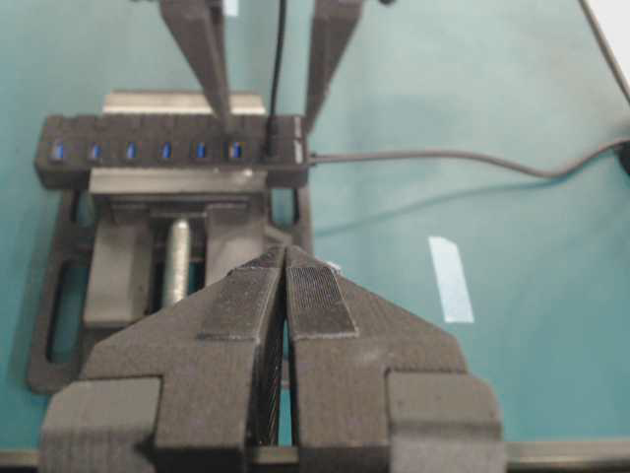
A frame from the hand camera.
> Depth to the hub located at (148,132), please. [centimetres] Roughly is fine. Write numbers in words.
Thirty-eight centimetres
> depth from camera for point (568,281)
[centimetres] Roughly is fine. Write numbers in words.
Forty centimetres
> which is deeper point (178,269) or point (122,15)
Point (122,15)
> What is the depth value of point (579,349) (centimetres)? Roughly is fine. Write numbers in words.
Thirty-eight centimetres
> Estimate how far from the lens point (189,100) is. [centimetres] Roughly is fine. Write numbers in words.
Forty centimetres
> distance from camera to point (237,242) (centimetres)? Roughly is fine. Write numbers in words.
Thirty-seven centimetres
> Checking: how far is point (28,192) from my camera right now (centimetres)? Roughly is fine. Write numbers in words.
Forty-one centimetres
